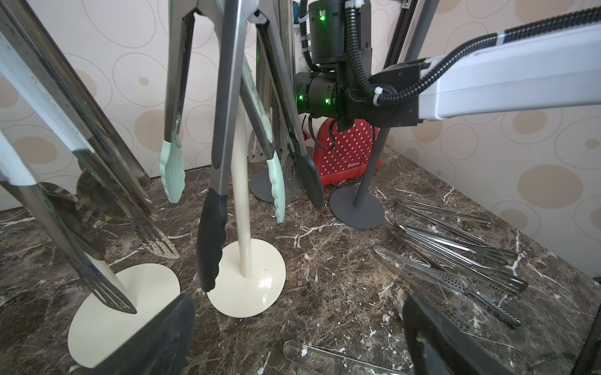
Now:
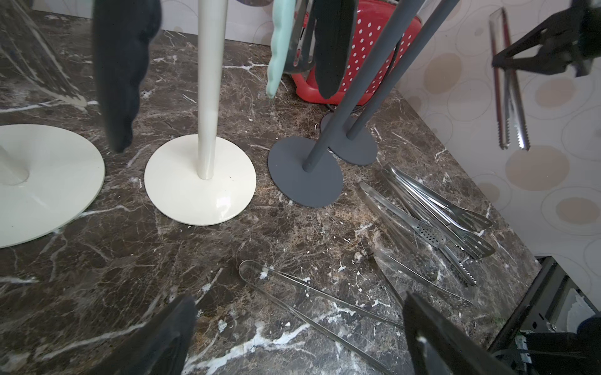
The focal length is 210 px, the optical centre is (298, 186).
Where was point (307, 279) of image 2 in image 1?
[342, 350]
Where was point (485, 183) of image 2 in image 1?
[507, 210]
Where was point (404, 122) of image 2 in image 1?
[405, 176]
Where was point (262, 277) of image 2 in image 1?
[303, 354]
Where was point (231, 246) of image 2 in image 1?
[274, 330]
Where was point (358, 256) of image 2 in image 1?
[386, 318]
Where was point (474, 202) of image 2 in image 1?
[498, 234]
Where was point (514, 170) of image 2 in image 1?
[529, 192]
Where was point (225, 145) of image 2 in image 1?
[258, 244]
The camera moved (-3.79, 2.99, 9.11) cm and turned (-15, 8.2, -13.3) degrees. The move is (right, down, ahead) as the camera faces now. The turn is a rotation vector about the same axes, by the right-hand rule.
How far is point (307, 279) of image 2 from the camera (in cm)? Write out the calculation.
In image 1: (342, 350)
Lens distortion: small, but non-square pixels can throw off triangulation
Depth: about 27.1 cm
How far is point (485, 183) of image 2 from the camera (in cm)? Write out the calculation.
In image 1: (507, 210)
Lens distortion: small
Corrected for the turn = (507, 210) rotated by (15, -8.2, 13.3) degrees = (448, 194)
Parallax in x = 448 - 485 = -37 px
Pixels from centre = 448 - 298 = 150 px
Depth = (focal length * move right - pixels from centre * move ahead) / parallax = (210 * (-3.79) - 150 * 9.11) / (-37) = (-795.9 - 1366.5) / (-37) = -2162.4 / (-37) = 58.4 cm
